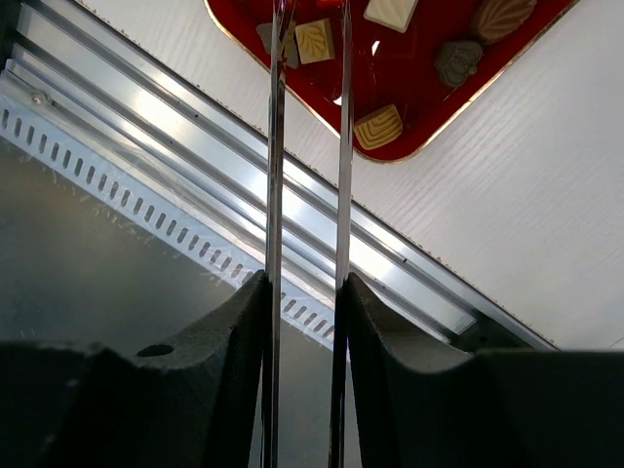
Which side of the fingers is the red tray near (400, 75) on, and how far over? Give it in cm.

right by 5.6

